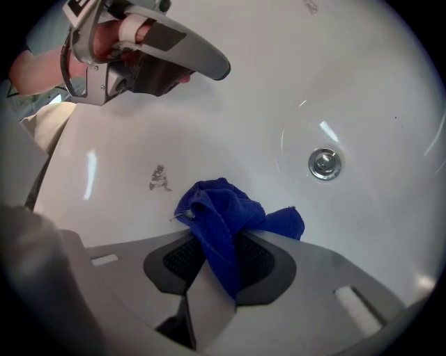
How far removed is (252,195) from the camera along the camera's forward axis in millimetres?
173

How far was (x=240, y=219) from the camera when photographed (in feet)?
0.299

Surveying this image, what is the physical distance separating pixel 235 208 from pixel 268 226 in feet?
0.138

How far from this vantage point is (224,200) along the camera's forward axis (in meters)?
0.098

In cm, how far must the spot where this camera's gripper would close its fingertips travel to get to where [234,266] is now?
4.6

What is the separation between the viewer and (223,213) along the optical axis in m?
0.094

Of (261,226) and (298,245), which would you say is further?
(261,226)

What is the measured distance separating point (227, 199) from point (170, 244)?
61 mm

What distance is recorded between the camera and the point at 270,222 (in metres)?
0.100

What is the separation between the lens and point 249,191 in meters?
0.173

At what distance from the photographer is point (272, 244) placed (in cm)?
6.1

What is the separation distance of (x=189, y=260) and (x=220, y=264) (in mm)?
31

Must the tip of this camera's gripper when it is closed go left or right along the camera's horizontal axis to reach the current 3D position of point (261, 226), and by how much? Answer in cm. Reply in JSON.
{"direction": "right", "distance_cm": 4.5}

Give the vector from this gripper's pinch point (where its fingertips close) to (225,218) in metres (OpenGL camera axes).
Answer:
(0.008, 0.014, 0.014)

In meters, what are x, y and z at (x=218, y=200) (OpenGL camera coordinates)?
(-0.005, -0.024, -0.098)

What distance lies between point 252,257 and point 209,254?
0.037 metres

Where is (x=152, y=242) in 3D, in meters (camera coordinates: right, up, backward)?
(-0.053, -0.049, -0.061)

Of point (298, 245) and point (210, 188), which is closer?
point (298, 245)

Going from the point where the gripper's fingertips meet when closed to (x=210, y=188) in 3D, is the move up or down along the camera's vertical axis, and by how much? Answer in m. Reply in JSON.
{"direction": "up", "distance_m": 0.039}

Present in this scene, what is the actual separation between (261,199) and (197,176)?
4.51 inches

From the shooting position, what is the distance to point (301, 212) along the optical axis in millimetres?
182

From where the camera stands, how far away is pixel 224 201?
0.098 m

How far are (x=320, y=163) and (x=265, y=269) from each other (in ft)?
0.773

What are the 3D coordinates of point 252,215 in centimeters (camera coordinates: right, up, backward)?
(2.8, -3.9, -9.6)

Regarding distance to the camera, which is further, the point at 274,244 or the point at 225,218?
the point at 225,218
